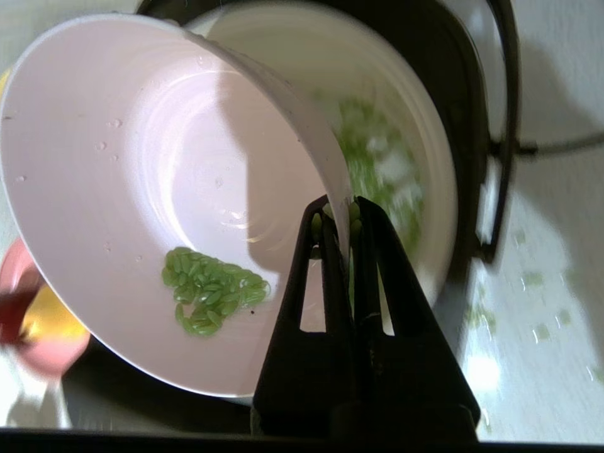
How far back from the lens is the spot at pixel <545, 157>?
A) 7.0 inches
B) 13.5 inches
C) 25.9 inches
B)

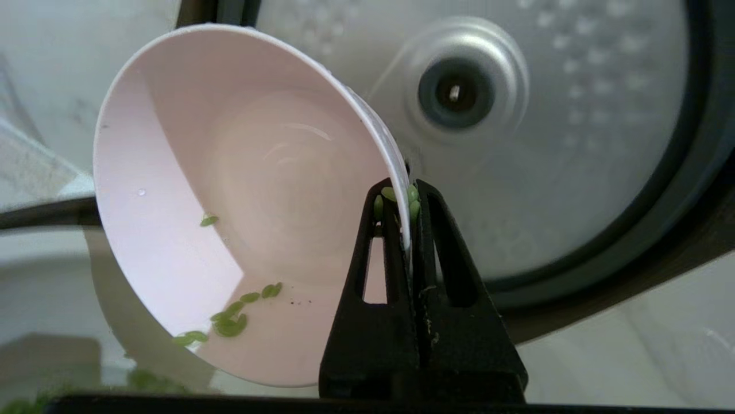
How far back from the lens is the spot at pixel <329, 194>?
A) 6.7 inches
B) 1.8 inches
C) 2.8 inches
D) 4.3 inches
A)

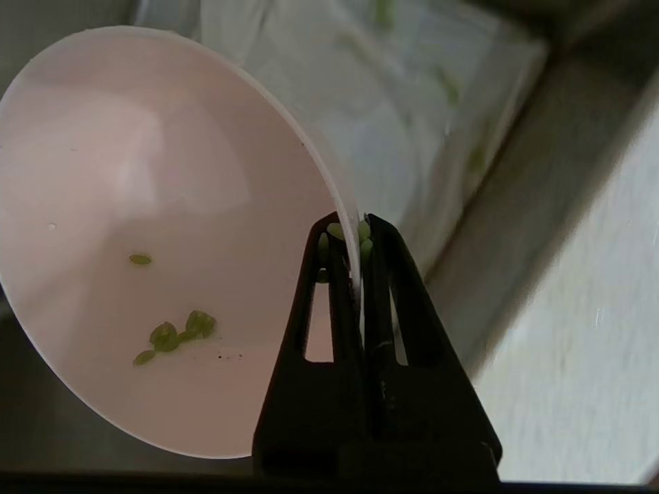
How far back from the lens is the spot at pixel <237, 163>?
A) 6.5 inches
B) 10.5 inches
A)

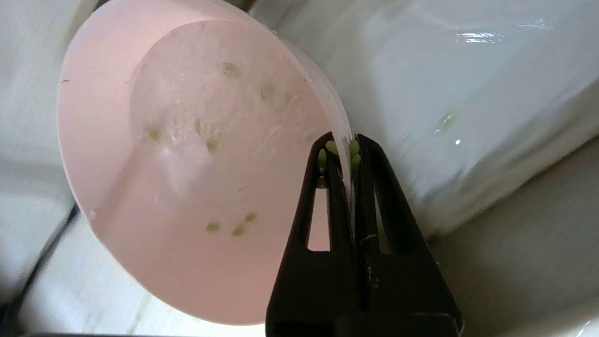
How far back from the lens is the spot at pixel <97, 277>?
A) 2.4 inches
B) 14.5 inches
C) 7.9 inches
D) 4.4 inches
B)

